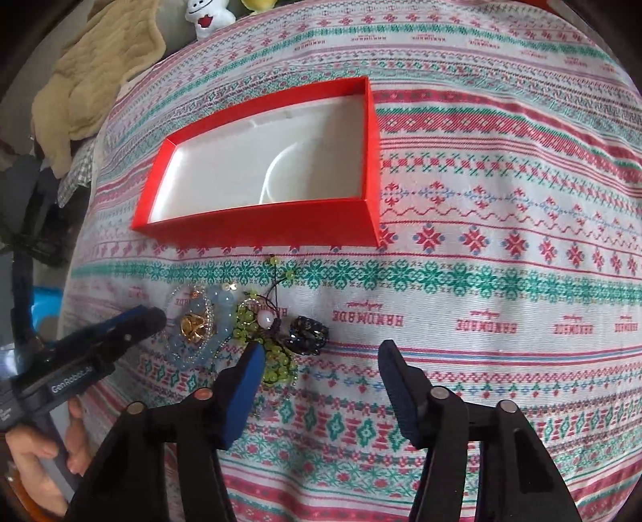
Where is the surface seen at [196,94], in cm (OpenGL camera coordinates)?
(-17.1, 25.6, -23.2)

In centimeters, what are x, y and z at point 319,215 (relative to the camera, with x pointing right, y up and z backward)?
(-0.1, 3.2, -11.3)

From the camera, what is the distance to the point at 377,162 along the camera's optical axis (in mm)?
139

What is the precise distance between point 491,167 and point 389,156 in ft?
0.246

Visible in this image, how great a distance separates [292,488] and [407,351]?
119mm

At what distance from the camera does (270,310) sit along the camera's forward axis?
15.9 centimetres

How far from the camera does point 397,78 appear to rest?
0.153 meters

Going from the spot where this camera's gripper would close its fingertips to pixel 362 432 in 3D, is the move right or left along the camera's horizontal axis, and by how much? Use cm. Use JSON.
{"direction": "right", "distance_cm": 2.2}

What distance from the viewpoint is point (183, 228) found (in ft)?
0.478

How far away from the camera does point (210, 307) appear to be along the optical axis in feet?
0.576

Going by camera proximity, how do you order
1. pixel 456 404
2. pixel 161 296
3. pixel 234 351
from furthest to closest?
pixel 161 296, pixel 234 351, pixel 456 404

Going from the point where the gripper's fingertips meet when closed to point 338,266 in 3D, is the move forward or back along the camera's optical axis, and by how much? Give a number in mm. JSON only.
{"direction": "forward", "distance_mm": 21}

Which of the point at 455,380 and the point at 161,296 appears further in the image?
the point at 161,296

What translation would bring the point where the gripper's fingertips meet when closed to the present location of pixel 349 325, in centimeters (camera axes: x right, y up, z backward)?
(1.5, 1.2, -1.2)

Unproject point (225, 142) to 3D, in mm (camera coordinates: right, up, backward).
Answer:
(-75, 108, -158)

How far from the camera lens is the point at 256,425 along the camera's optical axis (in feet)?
0.462

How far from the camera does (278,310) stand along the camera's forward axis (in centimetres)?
15.7

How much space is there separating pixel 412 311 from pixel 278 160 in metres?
0.122

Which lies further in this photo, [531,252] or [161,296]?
[161,296]

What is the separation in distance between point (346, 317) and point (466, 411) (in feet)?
0.291

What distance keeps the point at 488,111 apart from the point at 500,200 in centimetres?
8.3

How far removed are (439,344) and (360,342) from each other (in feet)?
0.149

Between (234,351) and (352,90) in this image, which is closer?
(352,90)

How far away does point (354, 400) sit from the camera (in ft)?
0.430

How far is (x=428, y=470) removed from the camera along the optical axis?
4.6cm

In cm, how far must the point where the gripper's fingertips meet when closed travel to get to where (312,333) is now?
1.4

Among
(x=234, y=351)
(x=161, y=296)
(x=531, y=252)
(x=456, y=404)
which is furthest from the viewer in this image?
(x=161, y=296)
